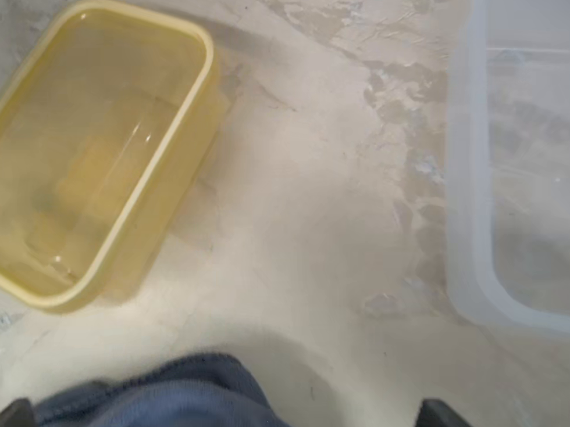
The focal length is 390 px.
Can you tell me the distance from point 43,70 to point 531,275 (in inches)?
12.32

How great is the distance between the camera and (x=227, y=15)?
32.1 cm

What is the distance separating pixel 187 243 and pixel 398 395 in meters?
0.150

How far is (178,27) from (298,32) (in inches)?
4.58

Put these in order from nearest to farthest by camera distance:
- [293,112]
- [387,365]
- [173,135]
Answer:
[173,135]
[387,365]
[293,112]

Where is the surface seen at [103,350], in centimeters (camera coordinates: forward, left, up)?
(23.4, 11.5, -8.1)

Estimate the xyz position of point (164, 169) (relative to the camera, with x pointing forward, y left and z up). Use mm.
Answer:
(208, 67, 22)

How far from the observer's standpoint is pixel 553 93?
11.32 inches

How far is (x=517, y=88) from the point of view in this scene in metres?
0.290

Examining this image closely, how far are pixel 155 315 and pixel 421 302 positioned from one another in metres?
0.161

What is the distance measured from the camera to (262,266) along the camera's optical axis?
0.825 ft

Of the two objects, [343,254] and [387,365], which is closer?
[387,365]

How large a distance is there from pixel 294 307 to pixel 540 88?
8.45 inches

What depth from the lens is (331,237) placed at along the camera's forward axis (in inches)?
10.14

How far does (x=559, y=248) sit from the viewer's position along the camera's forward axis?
25.3 centimetres

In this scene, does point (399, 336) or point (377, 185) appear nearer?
point (399, 336)

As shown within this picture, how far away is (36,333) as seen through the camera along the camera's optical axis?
0.237m

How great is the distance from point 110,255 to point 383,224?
0.166 m

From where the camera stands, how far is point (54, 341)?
9.27 inches

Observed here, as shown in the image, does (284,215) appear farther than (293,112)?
No

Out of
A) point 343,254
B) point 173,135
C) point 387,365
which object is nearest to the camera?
point 173,135

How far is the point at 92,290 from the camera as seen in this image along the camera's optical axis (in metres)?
0.183

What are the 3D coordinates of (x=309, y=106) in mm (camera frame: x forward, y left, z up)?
(290, -15, 73)
